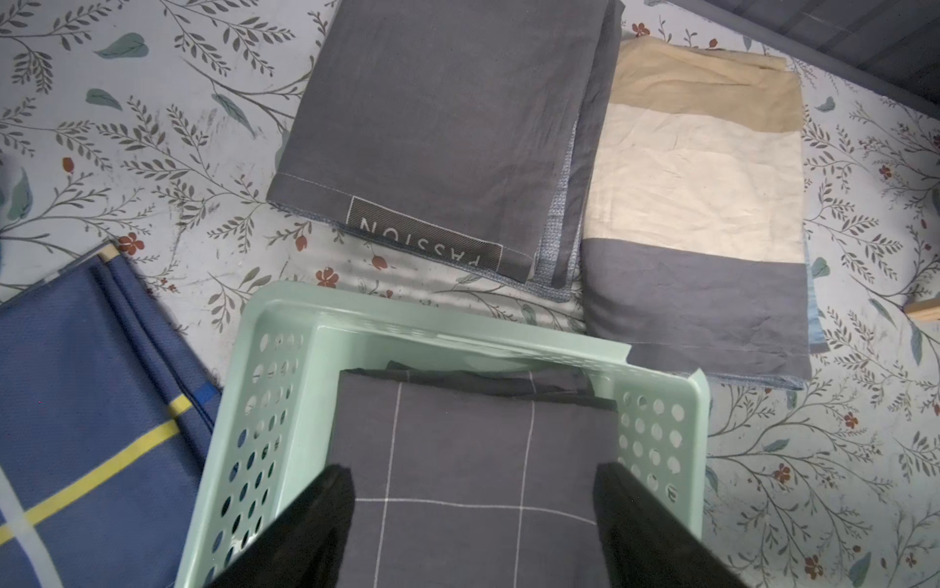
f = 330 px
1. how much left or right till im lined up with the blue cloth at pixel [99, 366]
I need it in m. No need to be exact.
0.22 meters to the left
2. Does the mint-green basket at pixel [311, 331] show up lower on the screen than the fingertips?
no
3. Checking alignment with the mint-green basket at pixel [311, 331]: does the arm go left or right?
left
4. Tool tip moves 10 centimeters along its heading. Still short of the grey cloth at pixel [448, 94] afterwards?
yes
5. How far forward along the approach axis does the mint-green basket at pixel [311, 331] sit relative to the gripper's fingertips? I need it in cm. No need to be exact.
~14 centimeters
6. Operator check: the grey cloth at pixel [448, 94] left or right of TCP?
left
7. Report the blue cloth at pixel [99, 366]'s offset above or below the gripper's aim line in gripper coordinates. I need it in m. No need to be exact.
0.04 meters down
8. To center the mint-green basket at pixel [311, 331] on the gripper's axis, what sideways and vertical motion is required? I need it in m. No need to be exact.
0.11 meters to the left / 0.04 meters down
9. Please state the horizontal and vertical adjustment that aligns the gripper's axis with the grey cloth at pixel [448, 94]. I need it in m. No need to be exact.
0.02 meters to the left / 0.10 meters up
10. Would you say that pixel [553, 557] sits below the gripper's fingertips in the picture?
yes
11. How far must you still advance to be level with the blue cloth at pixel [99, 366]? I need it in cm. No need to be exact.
~10 centimeters
